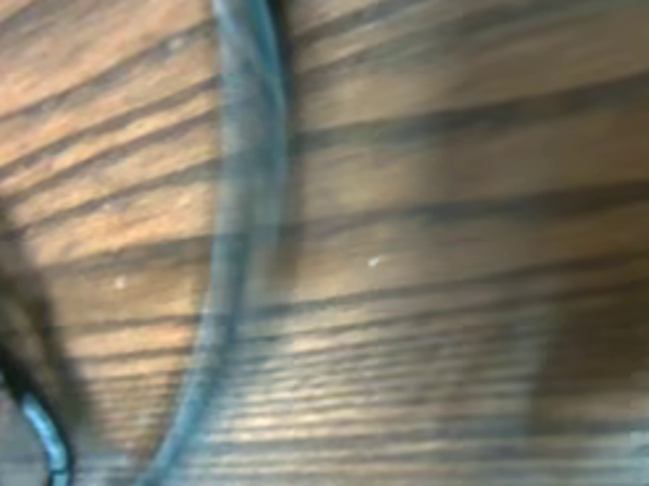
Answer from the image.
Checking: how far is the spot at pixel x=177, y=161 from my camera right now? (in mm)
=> 100 millimetres
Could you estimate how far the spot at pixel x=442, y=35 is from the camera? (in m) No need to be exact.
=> 0.07 metres
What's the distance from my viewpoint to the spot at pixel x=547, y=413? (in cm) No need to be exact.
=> 9 centimetres
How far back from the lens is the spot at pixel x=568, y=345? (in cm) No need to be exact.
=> 9 centimetres
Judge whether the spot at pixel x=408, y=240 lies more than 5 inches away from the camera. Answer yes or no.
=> No
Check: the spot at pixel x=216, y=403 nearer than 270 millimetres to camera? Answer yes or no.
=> Yes
